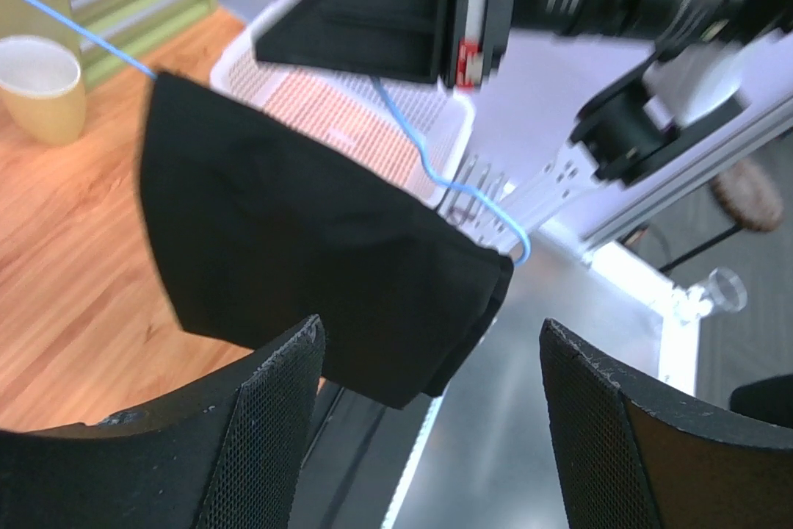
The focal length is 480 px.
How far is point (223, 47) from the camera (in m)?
0.767
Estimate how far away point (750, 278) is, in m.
2.699
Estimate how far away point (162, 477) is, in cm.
6.1
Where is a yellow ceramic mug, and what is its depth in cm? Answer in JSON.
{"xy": [26, 67], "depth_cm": 52.1}
